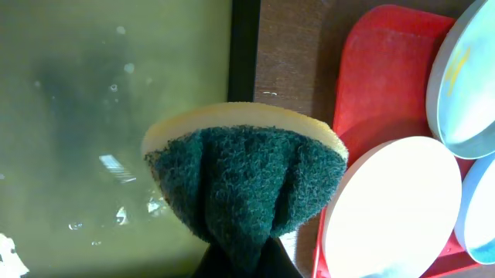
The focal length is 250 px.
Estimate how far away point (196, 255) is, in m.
0.21
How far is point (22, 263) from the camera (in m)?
0.17
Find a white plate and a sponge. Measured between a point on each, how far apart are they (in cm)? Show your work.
White plate: at (392, 211), depth ≈ 28.4 cm
Sponge: at (246, 161), depth ≈ 6.5 cm
Difference across the image ≈ 18.2 cm
Depth difference = 28.4 - 6.5 = 21.9 cm
Distance = √(difference across the image² + depth difference²) = √(18.2² + 21.9²) = 28.5 cm
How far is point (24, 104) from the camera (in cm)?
15.1
